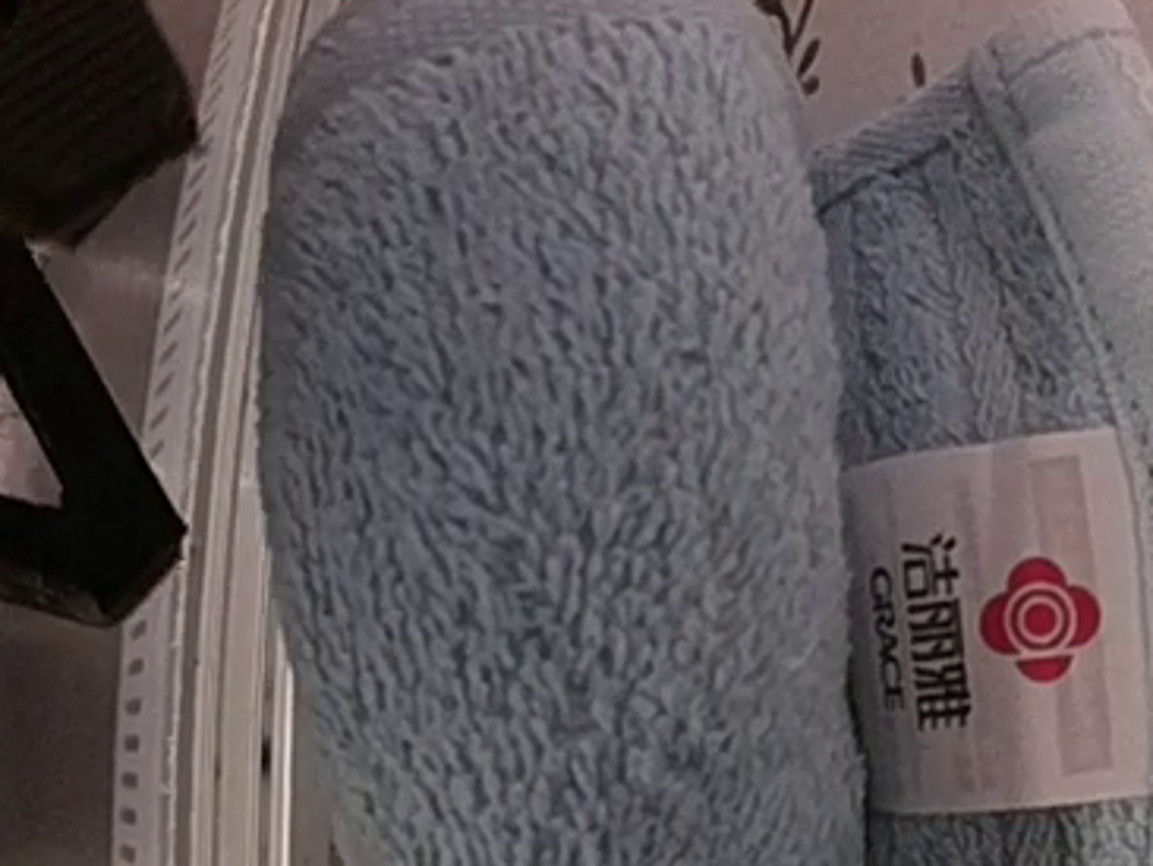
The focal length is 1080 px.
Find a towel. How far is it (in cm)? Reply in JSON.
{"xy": [546, 458], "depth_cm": 7.2}
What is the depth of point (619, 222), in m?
0.074
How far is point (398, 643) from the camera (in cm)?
7.3
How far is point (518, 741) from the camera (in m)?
0.071
